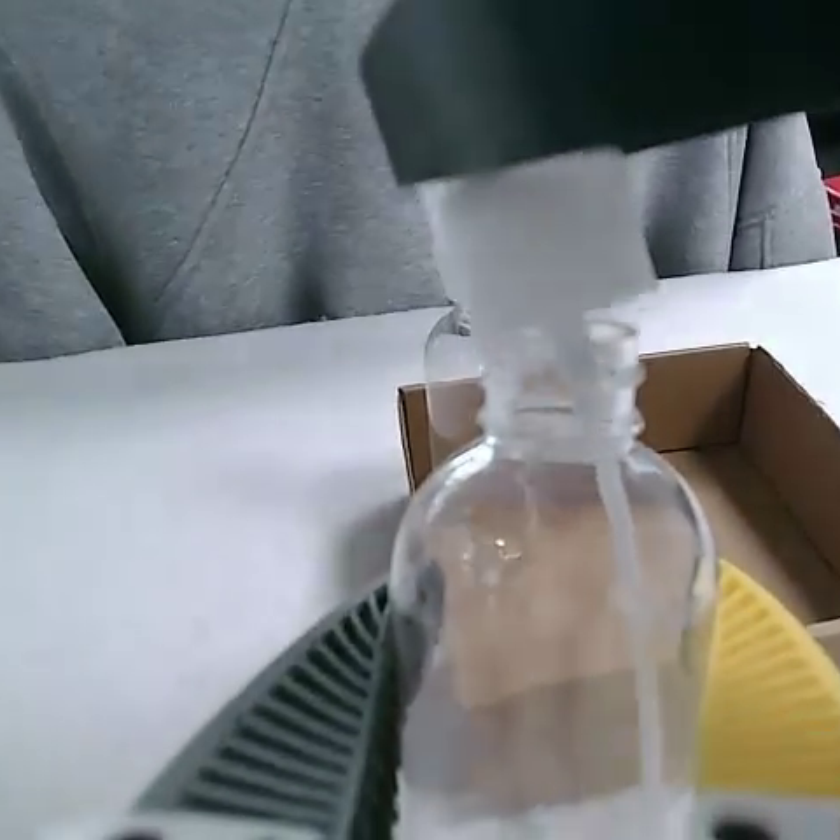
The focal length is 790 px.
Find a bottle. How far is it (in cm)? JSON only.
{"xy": [552, 683], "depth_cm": 9.3}
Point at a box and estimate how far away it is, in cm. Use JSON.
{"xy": [804, 511], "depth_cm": 32.4}
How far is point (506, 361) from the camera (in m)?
0.09
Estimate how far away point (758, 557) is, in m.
0.31
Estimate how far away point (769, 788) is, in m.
0.08
